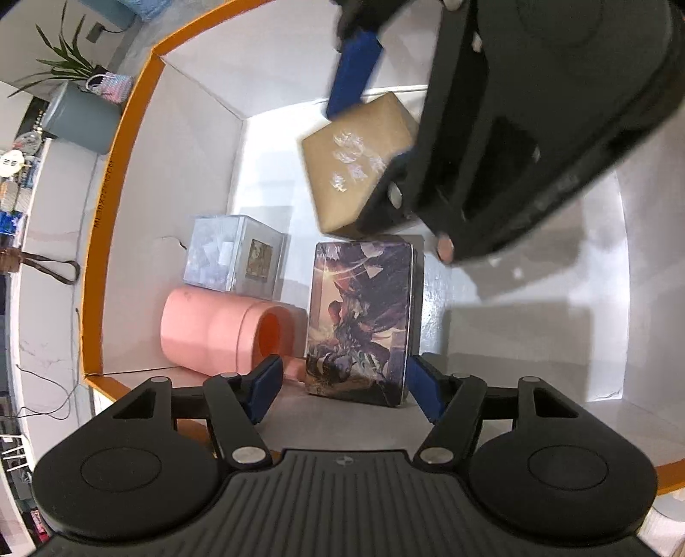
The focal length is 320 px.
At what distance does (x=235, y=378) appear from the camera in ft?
0.327

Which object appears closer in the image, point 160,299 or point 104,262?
point 104,262

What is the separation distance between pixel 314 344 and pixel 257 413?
0.057 metres

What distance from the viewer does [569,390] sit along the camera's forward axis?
0.420ft

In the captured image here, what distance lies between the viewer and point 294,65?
167 millimetres

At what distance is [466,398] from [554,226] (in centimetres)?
11.1

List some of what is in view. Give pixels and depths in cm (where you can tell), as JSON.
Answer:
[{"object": "grey bin", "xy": [81, 120]}, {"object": "pink cylinder", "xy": [214, 330]}, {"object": "illustrated tin", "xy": [360, 317], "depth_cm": 14.7}, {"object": "orange-rimmed white box", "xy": [129, 129], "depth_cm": 14.6}, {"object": "clear cube case", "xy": [233, 253]}, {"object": "gold-brown box", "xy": [355, 167]}]

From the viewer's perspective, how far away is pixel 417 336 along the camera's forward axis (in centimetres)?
15.3

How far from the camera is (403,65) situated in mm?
159

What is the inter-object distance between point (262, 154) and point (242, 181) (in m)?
0.023

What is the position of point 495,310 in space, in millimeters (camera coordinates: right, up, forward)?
(75, -12, 147)

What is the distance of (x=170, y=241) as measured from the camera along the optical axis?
0.593 ft

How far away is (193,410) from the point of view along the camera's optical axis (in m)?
0.084

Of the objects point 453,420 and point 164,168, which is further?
point 164,168

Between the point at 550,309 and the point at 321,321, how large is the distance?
0.115 meters

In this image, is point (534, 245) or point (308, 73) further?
point (308, 73)

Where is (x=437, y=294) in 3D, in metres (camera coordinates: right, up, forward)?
(0.047, -0.004, 0.158)

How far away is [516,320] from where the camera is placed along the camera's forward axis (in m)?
0.142
